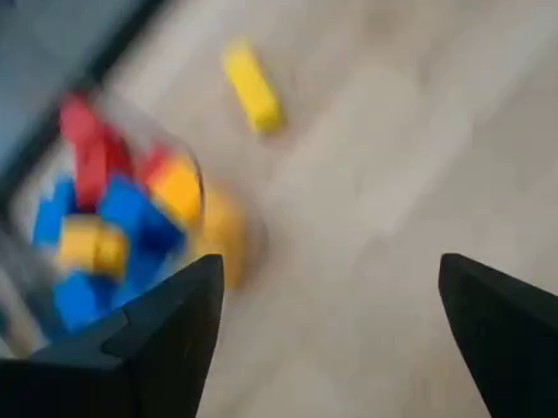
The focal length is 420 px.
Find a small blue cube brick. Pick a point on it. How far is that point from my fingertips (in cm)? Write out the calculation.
Where the fingertips would meet: pixel (327, 275), depth ≈ 11.0 cm
Small blue cube brick: pixel (85, 292), depth ≈ 29.6 cm
Forward = object depth − fingertip depth = 29.6 − 11.0 = 18.6 cm
Right of the fingertips ≈ -15.6 cm
Down from the fingertips ≈ 4.6 cm
Distance = √(forward² + right² + down²) = √(18.6² + (-15.6)² + 4.6²) = 24.7 cm
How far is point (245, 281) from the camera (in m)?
0.299
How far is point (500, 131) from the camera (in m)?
0.266
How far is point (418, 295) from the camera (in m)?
0.258
